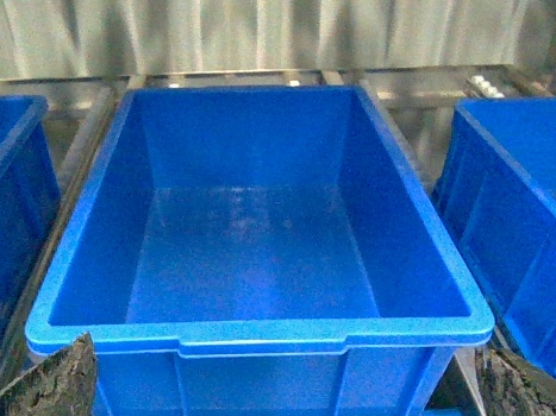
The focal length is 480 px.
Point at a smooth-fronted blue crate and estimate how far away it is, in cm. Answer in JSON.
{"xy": [260, 268], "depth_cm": 65.8}
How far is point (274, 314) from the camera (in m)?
0.59
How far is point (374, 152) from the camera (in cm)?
60.9
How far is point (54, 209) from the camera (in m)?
0.77
